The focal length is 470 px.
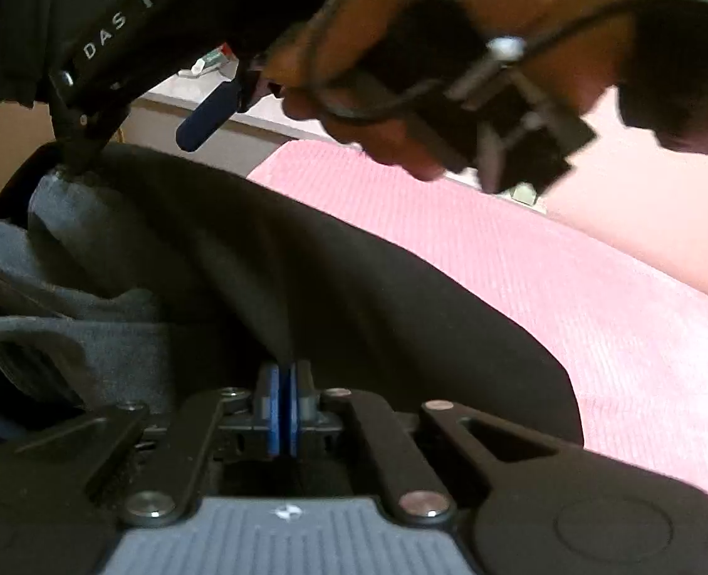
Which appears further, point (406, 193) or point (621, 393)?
point (406, 193)

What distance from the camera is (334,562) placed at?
0.053 meters

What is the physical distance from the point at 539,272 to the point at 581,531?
98.4cm

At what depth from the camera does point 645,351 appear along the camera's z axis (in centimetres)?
84.3

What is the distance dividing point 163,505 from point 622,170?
1502mm

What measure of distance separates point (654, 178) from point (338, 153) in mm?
975

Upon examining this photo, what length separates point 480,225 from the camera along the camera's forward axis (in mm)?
1061

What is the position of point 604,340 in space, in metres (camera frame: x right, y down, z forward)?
(0.496, 0.106, 0.826)

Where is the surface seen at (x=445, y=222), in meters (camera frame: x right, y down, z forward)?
(0.203, -0.140, 1.013)

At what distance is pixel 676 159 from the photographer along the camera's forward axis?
1.149 metres

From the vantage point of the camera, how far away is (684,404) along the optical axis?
2.406 ft

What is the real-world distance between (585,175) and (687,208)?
37.5 cm

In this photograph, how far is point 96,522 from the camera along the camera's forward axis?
0.172 feet

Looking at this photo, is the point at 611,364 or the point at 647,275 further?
the point at 647,275

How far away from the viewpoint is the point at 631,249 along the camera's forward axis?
4.314ft

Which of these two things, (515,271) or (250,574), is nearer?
(250,574)

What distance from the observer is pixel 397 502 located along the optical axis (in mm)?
65
